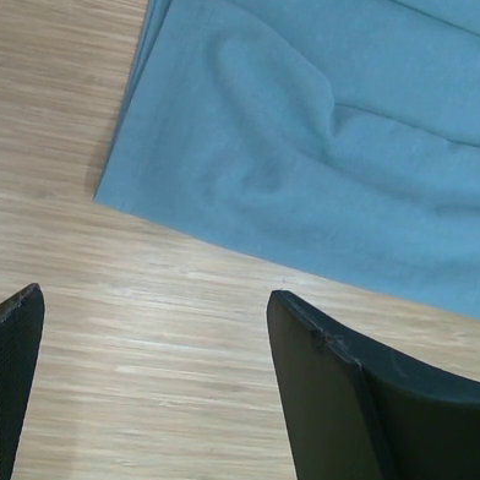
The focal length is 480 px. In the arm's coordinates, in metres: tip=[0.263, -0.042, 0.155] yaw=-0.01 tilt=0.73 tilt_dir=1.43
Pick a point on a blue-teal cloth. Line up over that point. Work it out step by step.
Blue-teal cloth: at (342, 116)
Spot straight below the gripper: (134, 231)
Error right in the image ≈ 0.126 m
Error up in the image ≈ 0.068 m
Image right, in the arm's axes = (cos(yaw), sin(yaw)) = (cos(-0.01), sin(-0.01)) = (1.000, -0.010)
Image up, in the arm's axes = (-sin(yaw), cos(yaw)) = (0.010, 1.000)
Move = error right · image right + error up · image up = 0.126 · (1.000, -0.010) + 0.068 · (0.010, 1.000) = (0.127, 0.067) m
Goal = tip + move = (0.263, -0.042) + (0.127, 0.067) = (0.390, 0.025) m
Distance to move = √(0.127² + 0.067²) = 0.144 m
Already lined up (within 0.02 m)? 0.144 ≥ 0.02, so no
